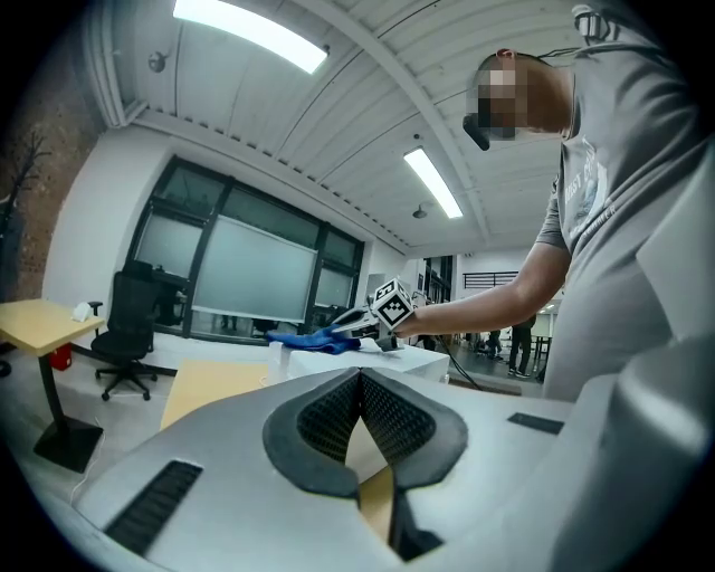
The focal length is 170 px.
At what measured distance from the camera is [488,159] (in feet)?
4.418

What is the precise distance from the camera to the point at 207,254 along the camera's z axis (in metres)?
1.770

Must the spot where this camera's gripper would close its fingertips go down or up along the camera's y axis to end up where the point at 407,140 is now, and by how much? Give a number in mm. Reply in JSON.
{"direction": "up", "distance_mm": 1633}

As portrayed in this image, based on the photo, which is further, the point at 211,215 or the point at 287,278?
the point at 287,278

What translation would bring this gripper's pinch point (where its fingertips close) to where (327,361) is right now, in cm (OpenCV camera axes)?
(-6.8, 8.7, 18.8)

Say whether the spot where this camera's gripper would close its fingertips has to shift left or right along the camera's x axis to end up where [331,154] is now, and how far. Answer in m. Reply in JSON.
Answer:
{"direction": "left", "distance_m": 0.368}

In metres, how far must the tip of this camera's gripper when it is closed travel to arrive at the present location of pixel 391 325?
0.248

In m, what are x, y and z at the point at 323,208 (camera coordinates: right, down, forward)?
(-0.600, -1.296, 2.607)

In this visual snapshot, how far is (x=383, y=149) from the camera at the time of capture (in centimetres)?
162.2

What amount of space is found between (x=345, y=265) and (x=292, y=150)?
2178 millimetres

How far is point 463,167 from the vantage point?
1.446 m

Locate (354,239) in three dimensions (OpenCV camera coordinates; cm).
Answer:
(-11.0, -101.8, 356.0)

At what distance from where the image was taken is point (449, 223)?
2.834 m

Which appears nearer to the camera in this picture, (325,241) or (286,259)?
(286,259)

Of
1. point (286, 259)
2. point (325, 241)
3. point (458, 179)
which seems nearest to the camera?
point (458, 179)

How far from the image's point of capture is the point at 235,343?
2.022 meters

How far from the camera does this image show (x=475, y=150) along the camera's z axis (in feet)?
4.295

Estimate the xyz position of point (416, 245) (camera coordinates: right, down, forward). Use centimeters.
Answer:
(141.2, -104.4, 405.3)

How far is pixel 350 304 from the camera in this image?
135.23 inches

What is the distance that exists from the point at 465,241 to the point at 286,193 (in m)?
3.520

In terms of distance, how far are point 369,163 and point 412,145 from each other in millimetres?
601

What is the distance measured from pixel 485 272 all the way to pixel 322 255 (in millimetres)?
7327

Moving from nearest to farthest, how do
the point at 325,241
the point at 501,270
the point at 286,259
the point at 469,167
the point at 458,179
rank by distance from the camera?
the point at 469,167 → the point at 458,179 → the point at 286,259 → the point at 325,241 → the point at 501,270

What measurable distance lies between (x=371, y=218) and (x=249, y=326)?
2894 mm

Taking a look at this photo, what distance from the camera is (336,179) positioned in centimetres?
225.8

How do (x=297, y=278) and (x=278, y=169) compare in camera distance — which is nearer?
(x=278, y=169)

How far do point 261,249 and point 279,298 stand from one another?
807 mm
